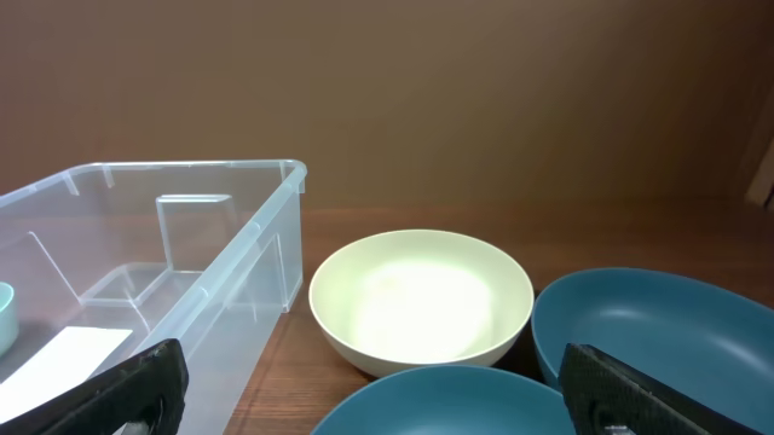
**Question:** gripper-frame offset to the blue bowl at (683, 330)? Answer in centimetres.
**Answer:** In the end effector's own frame, reaching the blue bowl at (683, 330) takes a move of 26.7 centimetres right, 16.6 centimetres down and 20.3 centimetres forward.

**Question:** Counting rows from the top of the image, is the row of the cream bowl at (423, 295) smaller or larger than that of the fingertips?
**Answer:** The row number is smaller for the cream bowl at (423, 295).

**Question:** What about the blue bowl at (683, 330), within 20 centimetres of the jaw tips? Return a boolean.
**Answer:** False

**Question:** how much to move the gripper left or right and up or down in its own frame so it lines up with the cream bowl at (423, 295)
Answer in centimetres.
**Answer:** It's 4.1 centimetres right and 18.2 centimetres down in the gripper's frame.

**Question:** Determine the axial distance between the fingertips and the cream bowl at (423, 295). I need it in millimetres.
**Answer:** Around 277 millimetres to go.

